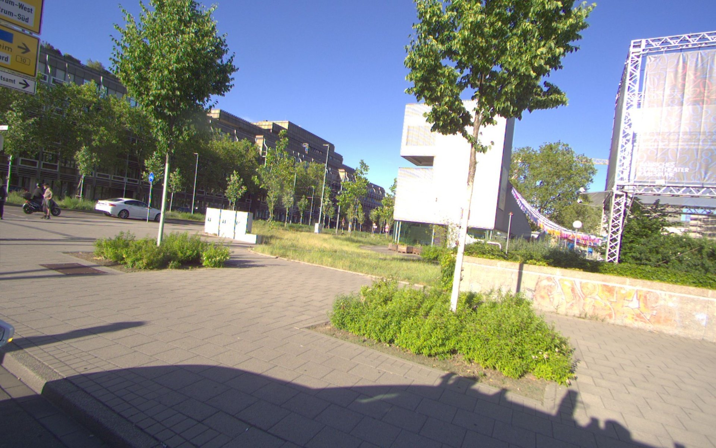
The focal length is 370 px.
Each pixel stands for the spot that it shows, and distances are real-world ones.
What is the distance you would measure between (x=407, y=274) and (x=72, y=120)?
57.9 metres

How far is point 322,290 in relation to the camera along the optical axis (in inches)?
294

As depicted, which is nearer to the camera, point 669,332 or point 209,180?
point 669,332

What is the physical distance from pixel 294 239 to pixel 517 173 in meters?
67.2

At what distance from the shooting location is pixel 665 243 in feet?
42.9

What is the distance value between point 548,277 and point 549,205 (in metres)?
64.7

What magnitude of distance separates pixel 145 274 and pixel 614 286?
9.27m

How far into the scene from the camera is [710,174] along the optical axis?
11720mm

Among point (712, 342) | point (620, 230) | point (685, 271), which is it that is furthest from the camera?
point (620, 230)

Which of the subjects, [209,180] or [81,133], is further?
[209,180]

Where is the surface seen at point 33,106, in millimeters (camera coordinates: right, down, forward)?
(-41897, -15749, 47274)

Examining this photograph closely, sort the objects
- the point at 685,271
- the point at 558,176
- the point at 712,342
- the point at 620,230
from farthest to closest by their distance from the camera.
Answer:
the point at 558,176 → the point at 620,230 → the point at 685,271 → the point at 712,342

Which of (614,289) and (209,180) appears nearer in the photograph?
(614,289)

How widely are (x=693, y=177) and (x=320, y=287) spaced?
12.7 metres

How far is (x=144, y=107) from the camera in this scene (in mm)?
8322

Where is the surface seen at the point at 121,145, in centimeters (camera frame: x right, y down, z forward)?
(-3673, -1307, 5678)

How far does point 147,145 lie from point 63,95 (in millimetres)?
14681

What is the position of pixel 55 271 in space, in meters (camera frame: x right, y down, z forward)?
(-5.37, 0.64, 6.49)

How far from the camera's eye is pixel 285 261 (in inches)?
446

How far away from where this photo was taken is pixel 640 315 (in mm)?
7236

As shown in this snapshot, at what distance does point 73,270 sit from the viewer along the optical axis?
6.71 m

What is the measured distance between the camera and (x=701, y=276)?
1091 cm

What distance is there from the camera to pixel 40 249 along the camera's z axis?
341 inches
